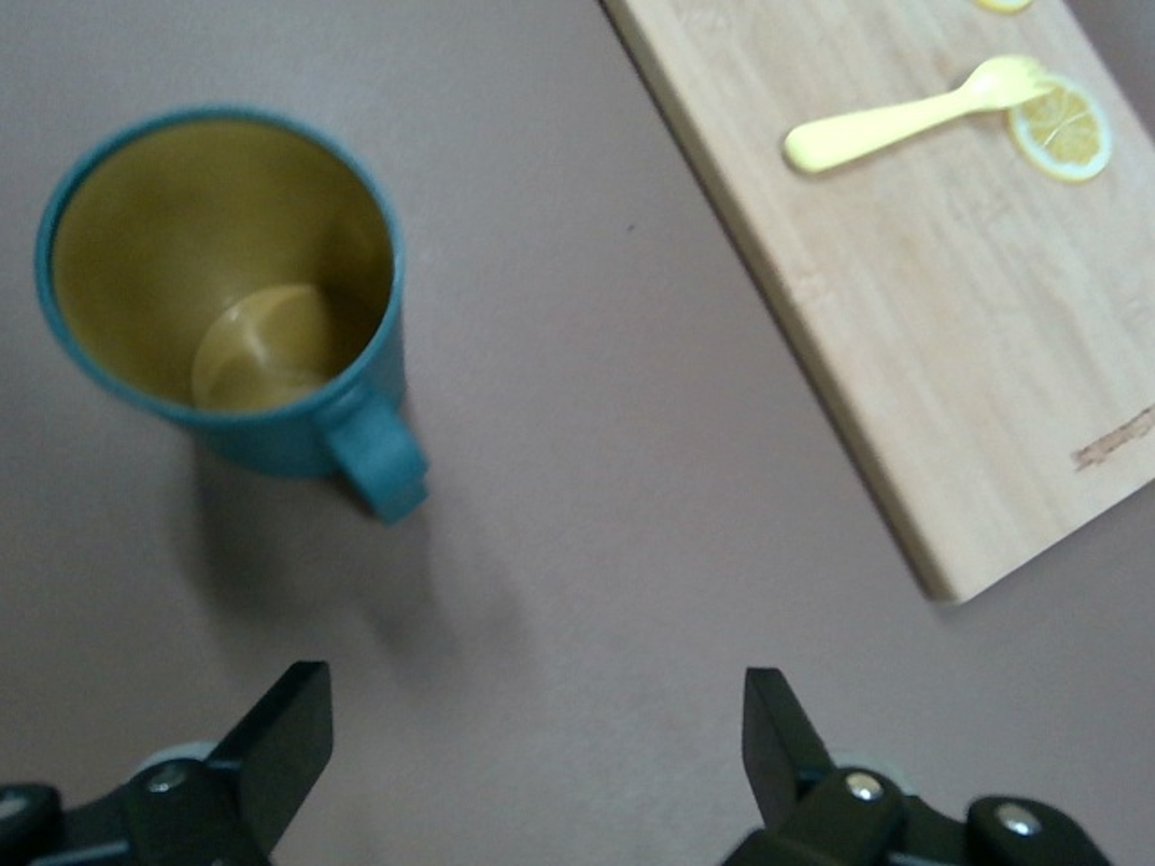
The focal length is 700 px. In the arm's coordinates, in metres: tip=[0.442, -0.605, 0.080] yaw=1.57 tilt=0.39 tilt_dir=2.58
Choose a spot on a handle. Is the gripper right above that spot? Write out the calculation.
Handle: at (367, 433)
Going straight down, the gripper lands at: (501, 674)
Error right in the image ≈ -0.043 m
Error up in the image ≈ 0.065 m
Image right, in the arm's axes = (cos(yaw), sin(yaw)) = (cos(1.57), sin(1.57)) = (0.001, 1.000)
Image up, in the arm's axes = (-sin(yaw), cos(yaw)) = (-1.000, 0.001)
Move = error right · image right + error up · image up = -0.043 · (0.001, 1.000) + 0.065 · (-1.000, 0.001) = (-0.065, -0.043) m
New position = tip + move = (0.442, -0.605) + (-0.065, -0.043) = (0.377, -0.648) m
Length of the move = √((-0.065)² + (-0.043)²) = 0.078 m
Lined up (within 0.02 m)? 0.078 ≥ 0.02, so no
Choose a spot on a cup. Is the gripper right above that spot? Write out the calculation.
Cup: at (222, 260)
Going straight down, the gripper lands at: (501, 674)
Error right in the image ≈ -0.097 m
Error up in the image ≈ 0.134 m
Image right, in the arm's axes = (cos(yaw), sin(yaw)) = (cos(1.57), sin(1.57)) = (0.001, 1.000)
Image up, in the arm's axes = (-sin(yaw), cos(yaw)) = (-1.000, 0.001)
Move = error right · image right + error up · image up = -0.097 · (0.001, 1.000) + 0.134 · (-1.000, 0.001) = (-0.134, -0.097) m
New position = tip + move = (0.442, -0.605) + (-0.134, -0.097) = (0.308, -0.702) m
Length of the move = √((-0.134)² + (-0.097)²) = 0.165 m
Lined up (within 0.02 m)? 0.165 ≥ 0.02, so no
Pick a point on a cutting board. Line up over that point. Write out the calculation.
Cutting board: at (960, 296)
Going straight down, the gripper lands at: (501, 674)
Error right in the image ≈ 0.201 m
Error up in the image ≈ 0.155 m
Image right, in the arm's axes = (cos(yaw), sin(yaw)) = (cos(1.57), sin(1.57)) = (0.001, 1.000)
Image up, in the arm's axes = (-sin(yaw), cos(yaw)) = (-1.000, 0.001)
Move = error right · image right + error up · image up = 0.201 · (0.001, 1.000) + 0.155 · (-1.000, 0.001) = (-0.155, 0.201) m
New position = tip + move = (0.442, -0.605) + (-0.155, 0.201) = (0.287, -0.404) m
Length of the move = √((-0.155)² + 0.201²) = 0.254 m
Lined up to begin with (within 0.02 m)? 0.254 ≥ 0.02, so no
